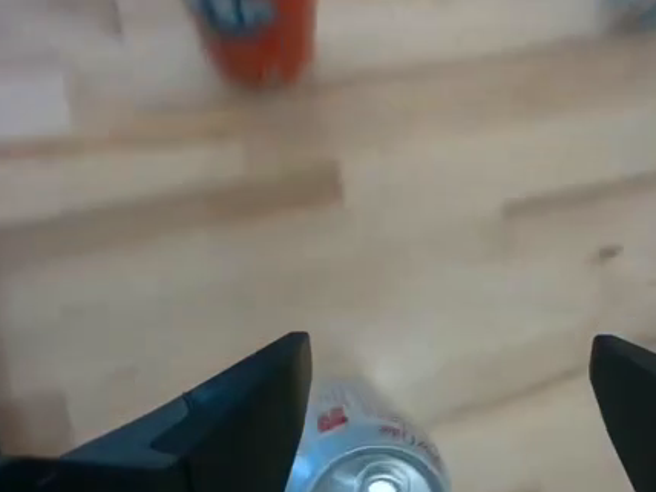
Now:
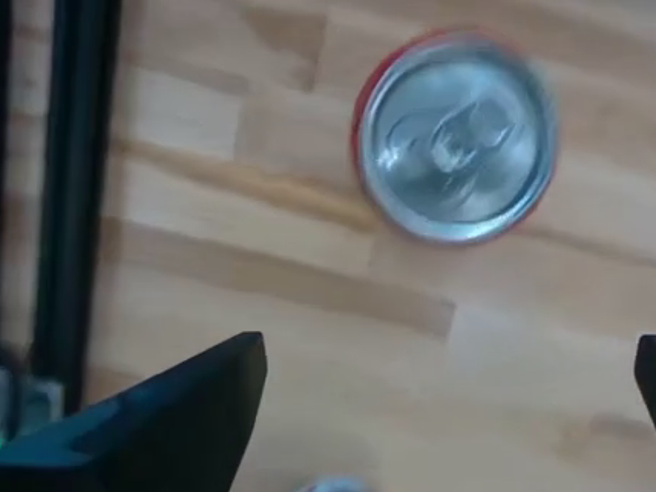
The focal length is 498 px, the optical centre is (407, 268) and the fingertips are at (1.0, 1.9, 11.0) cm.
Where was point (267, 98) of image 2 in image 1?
[84, 59]
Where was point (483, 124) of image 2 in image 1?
out of view
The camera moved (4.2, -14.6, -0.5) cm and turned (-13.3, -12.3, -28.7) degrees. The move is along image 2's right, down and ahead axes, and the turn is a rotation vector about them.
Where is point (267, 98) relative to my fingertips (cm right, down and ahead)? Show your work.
Match in image 1: (84, 59)
Lens distortion: small
Without the rotation = (84, 59) rotated by (13.3, 12.3, 28.7) degrees = (349, -184)
Disparity in y = -184 - 98 = -282 px
Pixels from centre = -184 - 268 = -452 px
Depth = (focal length * move down - pixels from centre * move ahead) / disparity = (498 * (-14.6) - (-452) * (-0.5)) / (-282) = (-7270.8 - 226) / (-282) = -7496.8 / (-282) = 26.6 cm
Right of the camera = (x - centre x) * depth / focal length = (267 - 407) * 26.6 / 498 = -7.5 cm
Down from the camera = (y - centre y) * depth / focal length = (98 - 268) * 26.6 / 498 = -9.1 cm
From the fingertips = (right, down, depth) - fingertips = (-7.5, -9.1, 26.6) - (1.0, 1.9, 11.0) = (-8.5, -11.0, 15.6) cm
Between the fingers? no
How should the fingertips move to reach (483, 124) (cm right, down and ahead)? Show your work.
Match in image 1: out of view, so can't triangulate
Depth by eye: about 14.1 cm
Right of the camera = (x - centre x) * depth / focal length = (483 - 407) * 14.1 / 498 = 2.2 cm
Down from the camera = (y - centre y) * depth / focal length = (124 - 268) * 14.1 / 498 = -4.1 cm
From the fingertips = (right, down, depth) - fingertips = (2.2, -4.1, 14.1) - (1.0, 1.9, 11.0) = (1.2, -6.0, 3.1) cm
Between the fingers? no
